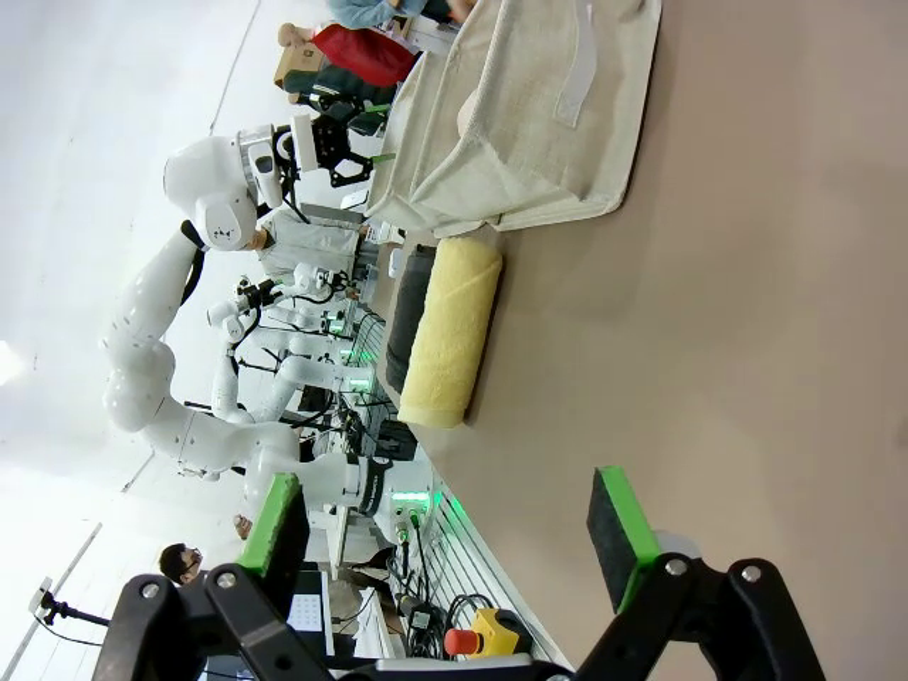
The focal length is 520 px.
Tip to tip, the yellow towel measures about 21cm.
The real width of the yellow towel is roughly 7cm.
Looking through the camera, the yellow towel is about 56cm away.
